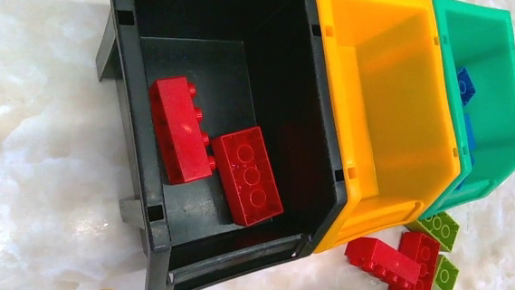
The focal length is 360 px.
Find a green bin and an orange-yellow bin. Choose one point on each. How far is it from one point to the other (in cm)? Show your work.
Green bin: at (509, 78), depth ≈ 33.7 cm
Orange-yellow bin: at (337, 96), depth ≈ 21.7 cm
Difference in the image plane ≈ 19.8 cm
Depth difference = 33.7 - 21.7 = 12.0 cm
Straight-line distance = √(difference in the image plane² + depth difference²) = √(19.8² + 12.0²) = 23.2 cm
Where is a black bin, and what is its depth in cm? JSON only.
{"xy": [142, 123], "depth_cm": 16.1}
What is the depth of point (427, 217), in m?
0.35
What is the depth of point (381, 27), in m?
0.29
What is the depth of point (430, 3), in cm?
27.5
